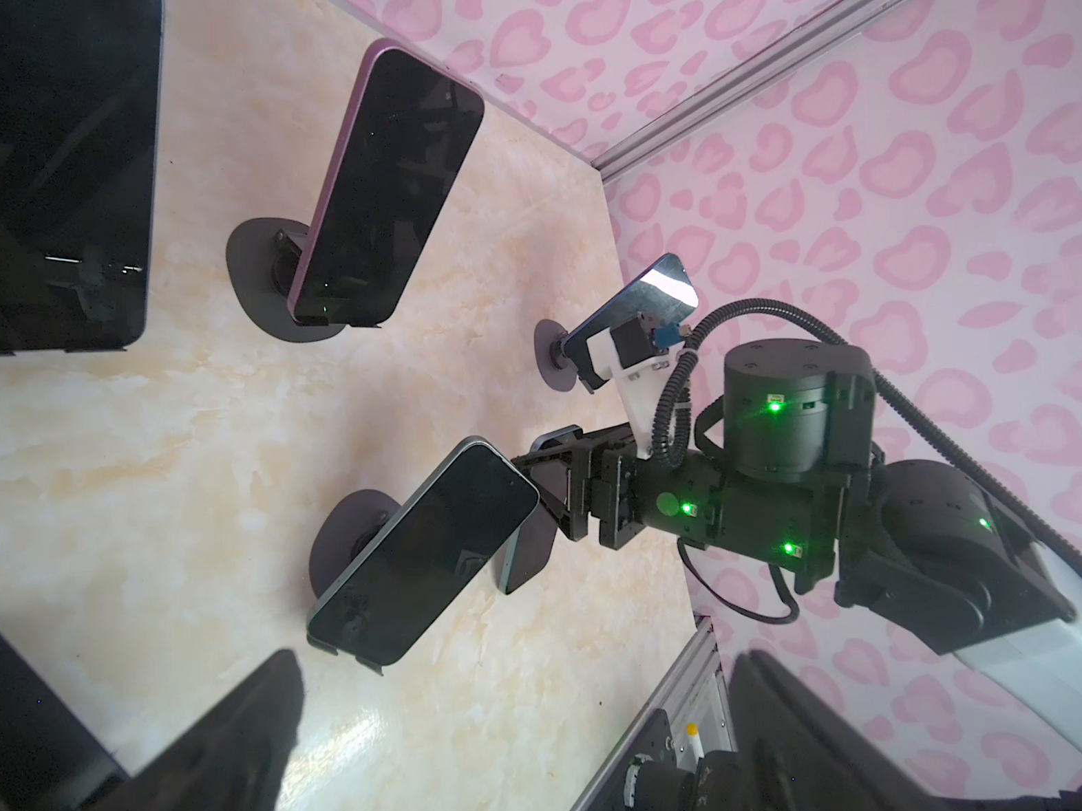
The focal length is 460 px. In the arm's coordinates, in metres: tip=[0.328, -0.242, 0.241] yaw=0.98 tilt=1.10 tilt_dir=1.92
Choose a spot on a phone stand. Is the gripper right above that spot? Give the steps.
Phone stand: at (265, 245)
Going straight down, the gripper lands at: (167, 625)
Offset right in the image ≈ 0.007 m
Offset up in the image ≈ 0.221 m
Image right, in the arm's axes = (cos(yaw), sin(yaw)) = (cos(0.98), sin(0.98)) = (0.557, 0.830)
Image up, in the arm's axes = (-sin(yaw), cos(yaw)) = (-0.830, 0.557)
Move = offset right × image right + offset up × image up = 0.007 × (0.557, 0.830) + 0.221 × (-0.830, 0.557) = (-0.180, 0.129) m
Goal = tip + move = (0.328, -0.242) + (-0.180, 0.129) = (0.148, -0.113) m
Length of the move = √((-0.180)² + 0.129²) = 0.221 m
Lined up (within 0.02 m)? 0.221 ≥ 0.02, so no
